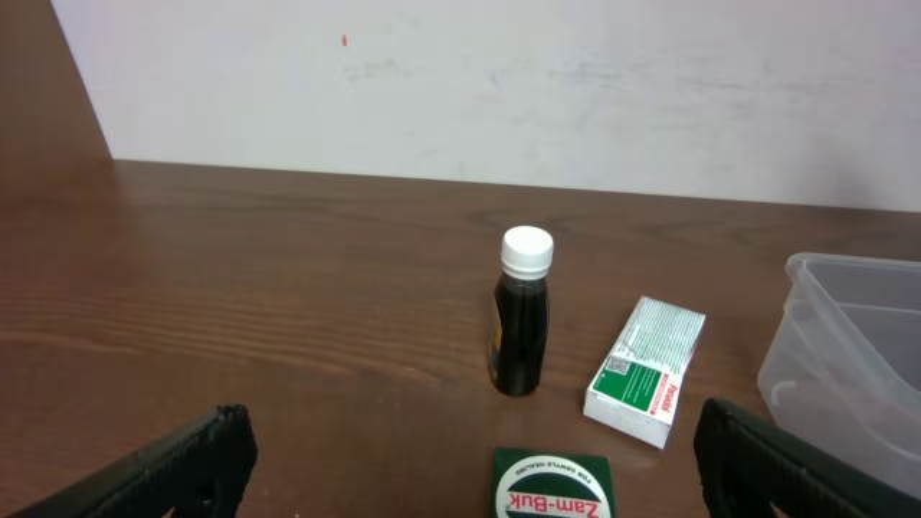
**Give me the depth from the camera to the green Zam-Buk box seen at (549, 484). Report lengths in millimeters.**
236 millimeters

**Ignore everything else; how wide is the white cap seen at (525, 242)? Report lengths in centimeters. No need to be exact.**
3 centimeters

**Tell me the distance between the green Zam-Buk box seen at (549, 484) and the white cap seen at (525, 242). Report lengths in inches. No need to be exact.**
5 inches

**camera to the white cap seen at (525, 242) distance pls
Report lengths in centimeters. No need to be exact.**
27 centimeters

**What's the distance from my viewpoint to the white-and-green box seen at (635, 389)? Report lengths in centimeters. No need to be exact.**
29 centimeters

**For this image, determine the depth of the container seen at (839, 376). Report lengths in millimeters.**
259 millimeters

